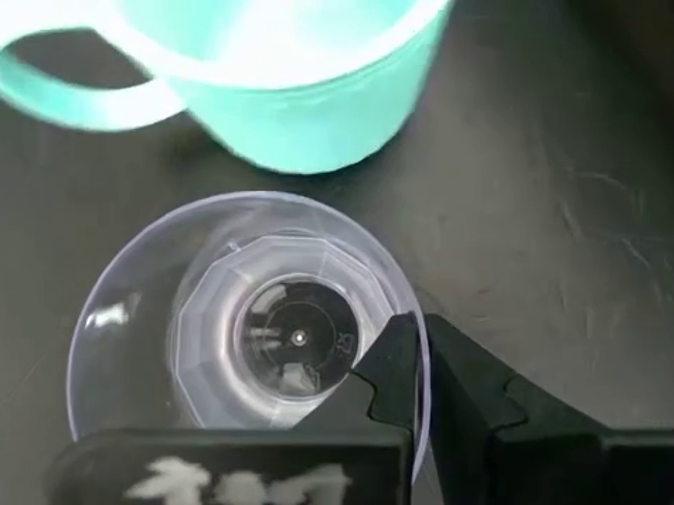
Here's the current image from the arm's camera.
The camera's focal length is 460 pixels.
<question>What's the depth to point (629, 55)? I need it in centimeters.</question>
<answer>around 17.3cm</answer>
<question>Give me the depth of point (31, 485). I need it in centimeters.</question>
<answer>around 16.9cm</answer>
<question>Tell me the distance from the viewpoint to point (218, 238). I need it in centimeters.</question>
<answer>around 13.4cm</answer>
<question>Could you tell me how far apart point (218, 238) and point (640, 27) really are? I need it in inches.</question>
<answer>around 7.2in</answer>
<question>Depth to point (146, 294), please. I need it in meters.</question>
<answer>around 0.129m</answer>
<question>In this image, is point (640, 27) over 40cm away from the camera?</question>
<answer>nope</answer>
